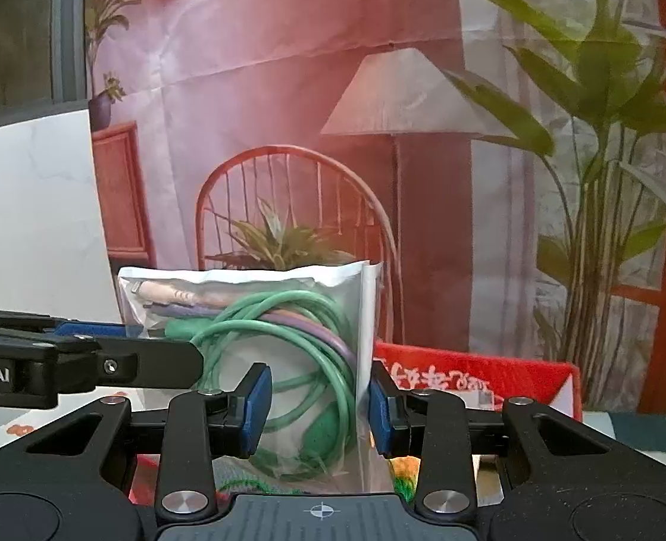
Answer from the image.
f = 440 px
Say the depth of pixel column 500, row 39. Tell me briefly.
I'd say 50.0 centimeters.

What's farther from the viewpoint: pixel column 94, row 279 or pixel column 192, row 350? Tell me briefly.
The more distant is pixel column 94, row 279.

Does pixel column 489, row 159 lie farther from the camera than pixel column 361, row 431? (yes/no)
Yes.

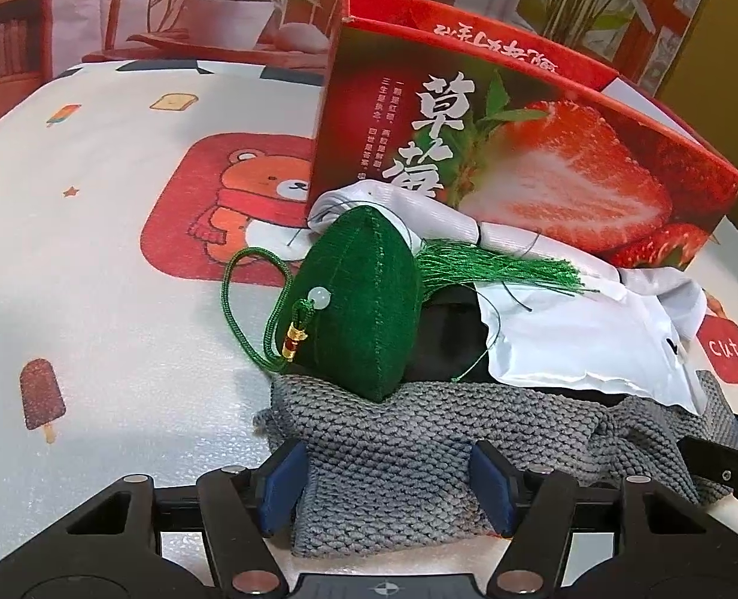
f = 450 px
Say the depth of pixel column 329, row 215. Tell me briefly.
I'd say 24.0 centimeters.

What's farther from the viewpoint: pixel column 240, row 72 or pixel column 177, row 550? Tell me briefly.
The more distant is pixel column 240, row 72.

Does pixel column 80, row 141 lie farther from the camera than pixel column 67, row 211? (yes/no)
Yes.

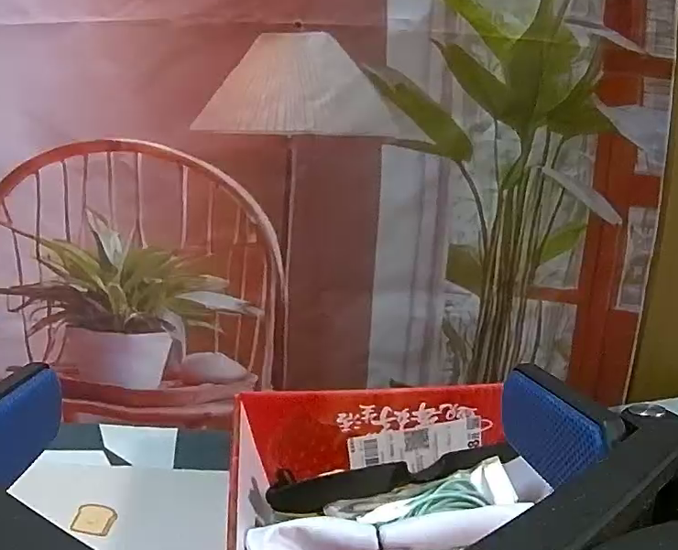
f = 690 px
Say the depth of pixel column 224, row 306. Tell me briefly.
I'd say 87.1 centimeters.

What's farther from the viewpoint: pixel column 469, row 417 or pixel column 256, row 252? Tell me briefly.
The more distant is pixel column 256, row 252.

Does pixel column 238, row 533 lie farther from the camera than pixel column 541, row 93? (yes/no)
No.

